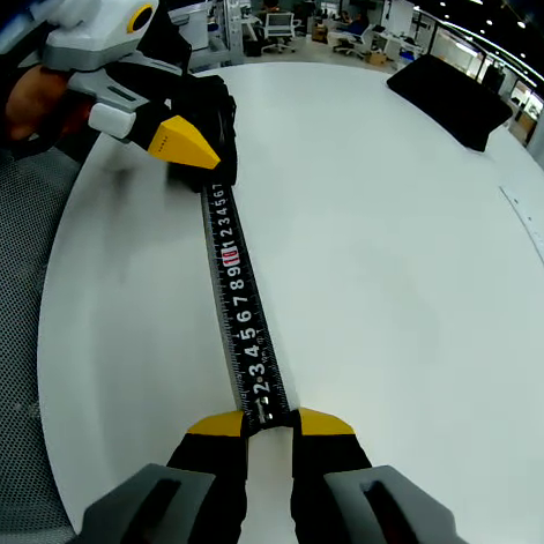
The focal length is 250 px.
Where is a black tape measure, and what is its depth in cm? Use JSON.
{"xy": [248, 348], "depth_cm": 11.9}
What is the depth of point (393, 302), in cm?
14.8
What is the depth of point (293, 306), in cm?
14.7
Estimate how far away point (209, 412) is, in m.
0.124
